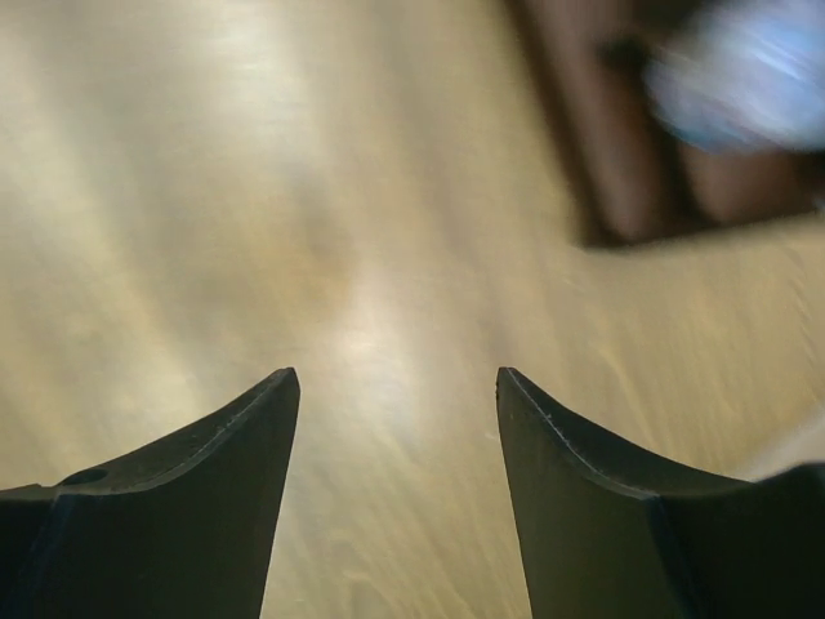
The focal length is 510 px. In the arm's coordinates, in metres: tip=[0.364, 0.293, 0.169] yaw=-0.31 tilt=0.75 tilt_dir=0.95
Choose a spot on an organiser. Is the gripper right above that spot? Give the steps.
Organiser: at (619, 168)
Going straight down, the gripper lands at: (333, 305)
Offset right in the image ≈ 0.153 m
Offset up in the image ≈ 0.075 m
Image right, in the arm's axes = (cos(yaw), sin(yaw)) = (cos(-0.31), sin(-0.31)) = (0.952, -0.305)
Image up, in the arm's axes = (-sin(yaw), cos(yaw)) = (0.305, 0.952)
Move = offset right * image right + offset up * image up = 0.153 * (0.952, -0.305) + 0.075 * (0.305, 0.952) = (0.169, 0.025) m
Goal = tip + move = (0.364, 0.293) + (0.169, 0.025) = (0.533, 0.318) m
Length of the move = sqrt(0.169^2 + 0.025^2) = 0.171 m
Lined up (within 0.02 m)? 0.171 >= 0.02, so no
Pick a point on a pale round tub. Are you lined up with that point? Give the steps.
Pale round tub: at (741, 78)
Going straight down, the gripper lands at: (333, 305)
Offset right in the image ≈ 0.143 m
Offset up in the image ≈ 0.100 m
Image right, in the arm's axes = (cos(yaw), sin(yaw)) = (cos(-0.31), sin(-0.31)) = (0.952, -0.305)
Image up, in the arm's axes = (-sin(yaw), cos(yaw)) = (0.305, 0.952)
Move = offset right * image right + offset up * image up = 0.143 * (0.952, -0.305) + 0.100 * (0.305, 0.952) = (0.167, 0.052) m
Goal = tip + move = (0.364, 0.293) + (0.167, 0.052) = (0.531, 0.345) m
Length of the move = sqrt(0.167^2 + 0.052^2) = 0.175 m
Lined up (within 0.02 m)? 0.175 >= 0.02, so no
